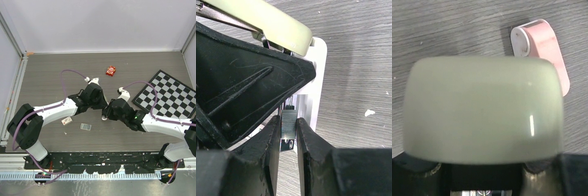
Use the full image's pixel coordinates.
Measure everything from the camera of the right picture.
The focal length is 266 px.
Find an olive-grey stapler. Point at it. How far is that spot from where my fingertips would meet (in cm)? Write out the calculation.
Where the fingertips would meet: pixel (482, 115), depth ~ 14.9 cm
Olive-grey stapler: pixel (482, 109), depth ~ 8.3 cm
Ahead = object depth - fingertip depth = 8.3 - 14.9 = -6.6 cm
Right of the fingertips ~ 0.1 cm
Down from the fingertips ~ -1.0 cm
Straight-line distance = sqrt(ahead**2 + right**2 + down**2) = sqrt((-6.6)**2 + 0.1**2 + (-1.0)**2) = 6.7 cm
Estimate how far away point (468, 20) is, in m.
0.21
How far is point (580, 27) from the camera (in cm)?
26.9
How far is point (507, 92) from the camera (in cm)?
8.5
